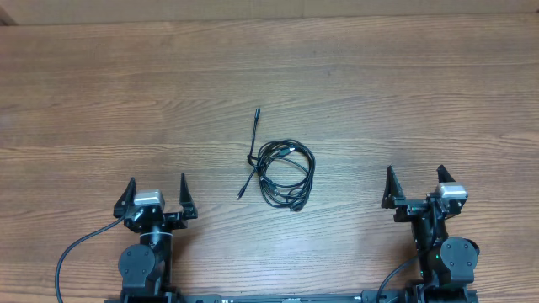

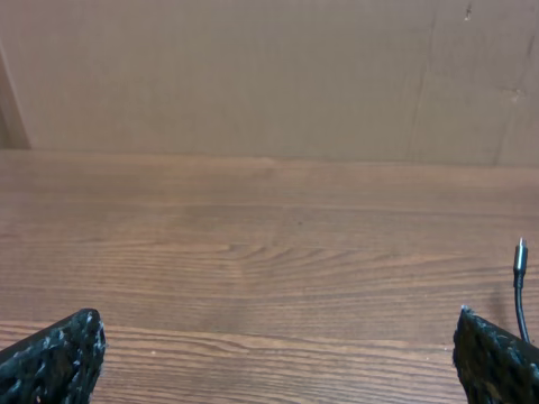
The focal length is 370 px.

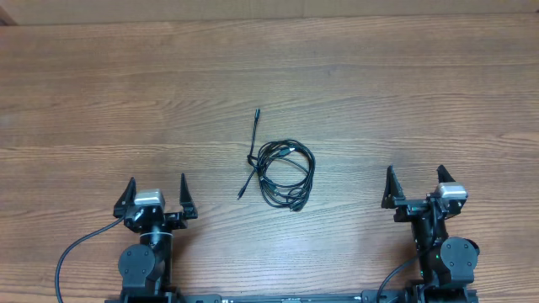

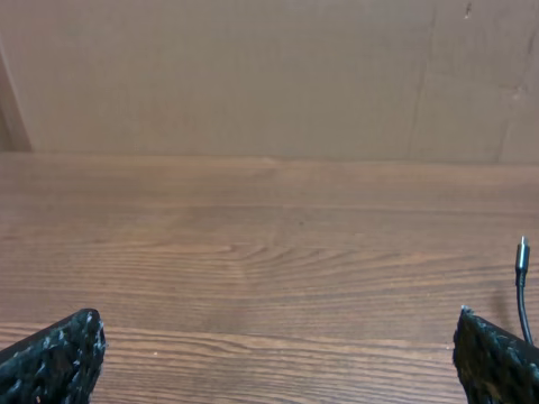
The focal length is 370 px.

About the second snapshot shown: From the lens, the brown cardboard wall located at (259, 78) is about 57.4 centimetres away.
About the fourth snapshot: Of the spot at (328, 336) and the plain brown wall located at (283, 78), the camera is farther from the plain brown wall located at (283, 78).
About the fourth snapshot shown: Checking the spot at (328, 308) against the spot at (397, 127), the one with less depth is the spot at (328, 308).
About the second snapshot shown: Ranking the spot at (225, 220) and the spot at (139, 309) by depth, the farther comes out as the spot at (225, 220).
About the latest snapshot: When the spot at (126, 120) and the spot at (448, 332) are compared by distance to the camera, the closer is the spot at (448, 332).
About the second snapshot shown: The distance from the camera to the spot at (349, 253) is 39.6 centimetres.
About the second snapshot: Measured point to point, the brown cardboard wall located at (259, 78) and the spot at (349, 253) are 32.4 centimetres apart.
